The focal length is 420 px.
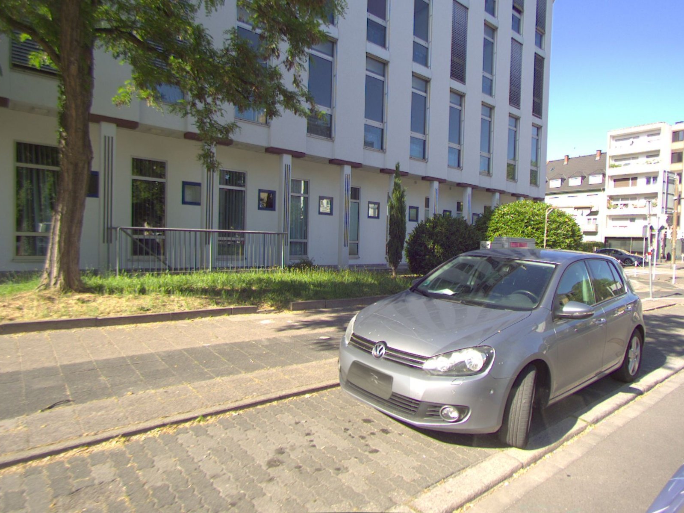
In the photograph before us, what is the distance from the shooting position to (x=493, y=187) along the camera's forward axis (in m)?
20.1

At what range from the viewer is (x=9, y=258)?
32.8ft

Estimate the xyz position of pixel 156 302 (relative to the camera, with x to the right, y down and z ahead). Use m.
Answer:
(-3.02, 0.72, 7.04)

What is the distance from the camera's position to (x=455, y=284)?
4.86 metres

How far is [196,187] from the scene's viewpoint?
42.4 ft

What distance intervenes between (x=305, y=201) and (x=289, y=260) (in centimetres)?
266

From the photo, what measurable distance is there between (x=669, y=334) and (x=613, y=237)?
63.1 meters

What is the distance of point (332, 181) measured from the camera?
1561 centimetres

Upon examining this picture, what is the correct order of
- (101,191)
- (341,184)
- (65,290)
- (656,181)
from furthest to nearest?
1. (656,181)
2. (341,184)
3. (101,191)
4. (65,290)

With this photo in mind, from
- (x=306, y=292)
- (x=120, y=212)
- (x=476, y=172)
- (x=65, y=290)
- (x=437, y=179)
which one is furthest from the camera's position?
(x=476, y=172)

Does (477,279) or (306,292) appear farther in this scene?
(306,292)

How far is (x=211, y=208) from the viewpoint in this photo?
12674mm

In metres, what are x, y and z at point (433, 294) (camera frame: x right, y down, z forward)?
(0.93, 0.37, 4.26)

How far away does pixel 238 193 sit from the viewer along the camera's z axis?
13.6 metres

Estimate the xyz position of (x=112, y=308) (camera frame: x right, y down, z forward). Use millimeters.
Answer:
(-3452, 761, 6546)

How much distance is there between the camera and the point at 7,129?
9.86 m

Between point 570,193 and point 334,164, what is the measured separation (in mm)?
62893

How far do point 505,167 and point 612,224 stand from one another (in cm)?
5164

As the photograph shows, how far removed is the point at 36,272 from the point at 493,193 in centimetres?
1846

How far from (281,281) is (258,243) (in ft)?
15.3

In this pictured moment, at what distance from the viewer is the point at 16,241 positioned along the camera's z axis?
1039 cm

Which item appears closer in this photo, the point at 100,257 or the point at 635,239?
the point at 100,257
